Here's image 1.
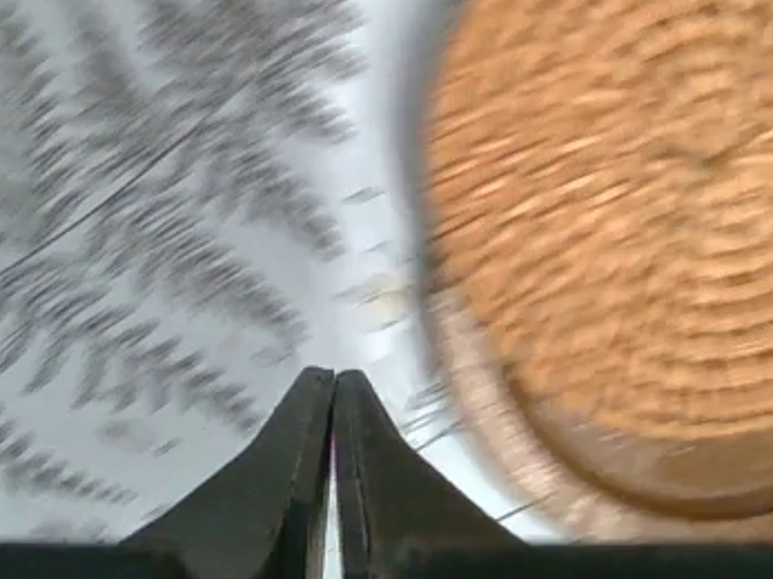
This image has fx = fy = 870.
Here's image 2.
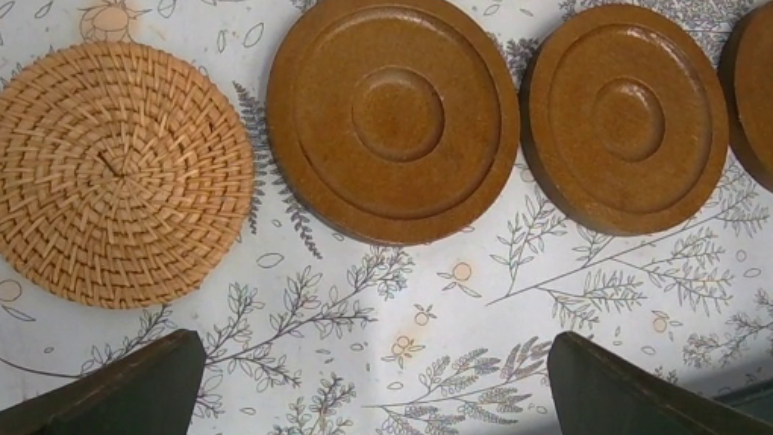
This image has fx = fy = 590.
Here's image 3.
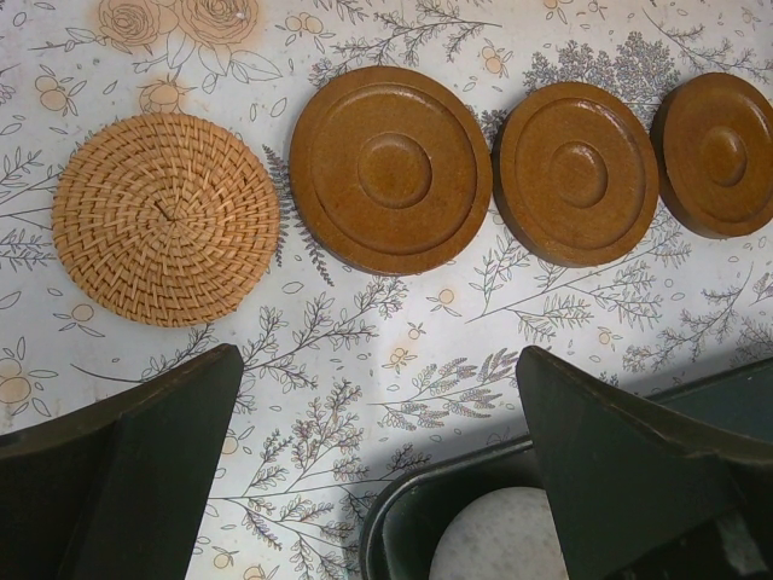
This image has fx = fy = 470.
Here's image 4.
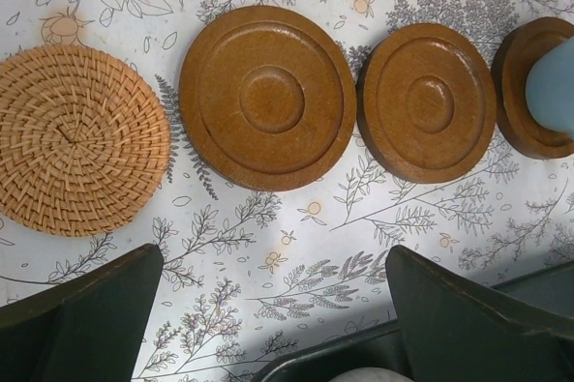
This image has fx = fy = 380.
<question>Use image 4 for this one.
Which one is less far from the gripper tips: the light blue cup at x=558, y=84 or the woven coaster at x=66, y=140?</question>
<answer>The woven coaster.</answer>
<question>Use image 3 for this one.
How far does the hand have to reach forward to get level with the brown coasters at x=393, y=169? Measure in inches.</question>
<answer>5.1in.</answer>
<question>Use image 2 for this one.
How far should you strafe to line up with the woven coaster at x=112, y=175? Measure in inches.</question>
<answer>Left by 3.9in.</answer>
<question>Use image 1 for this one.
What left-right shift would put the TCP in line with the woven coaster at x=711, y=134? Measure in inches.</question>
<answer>Right by 2.5in.</answer>
